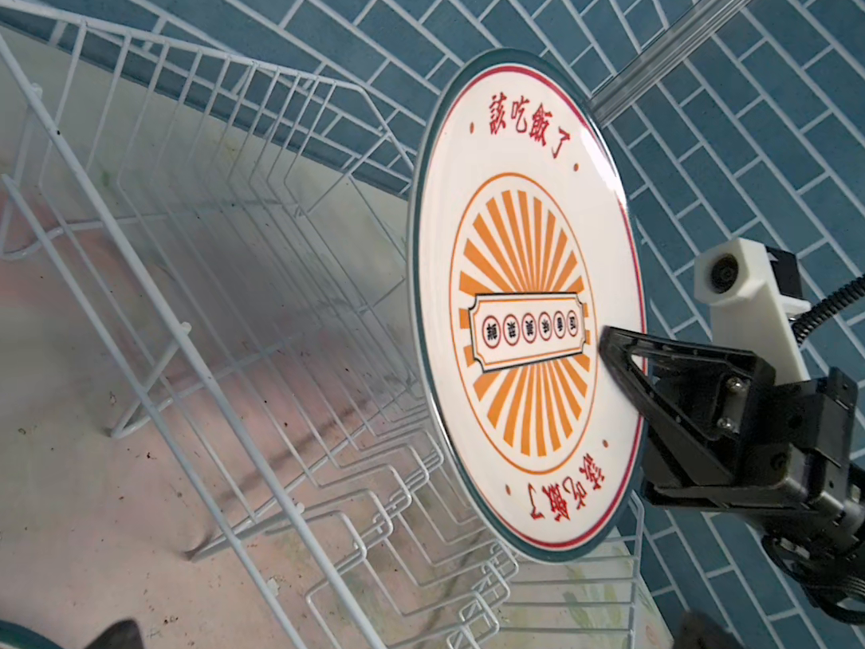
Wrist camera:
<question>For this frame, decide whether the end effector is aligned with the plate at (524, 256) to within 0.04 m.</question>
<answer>no</answer>
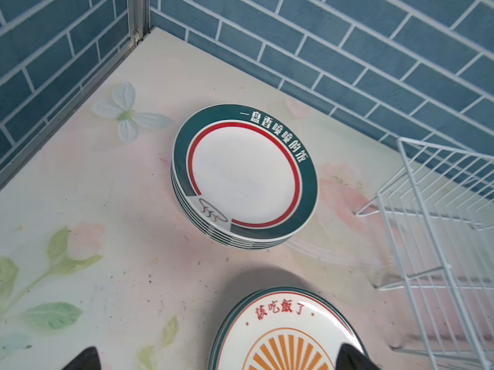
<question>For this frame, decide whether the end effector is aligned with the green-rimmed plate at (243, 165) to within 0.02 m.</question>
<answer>no</answer>
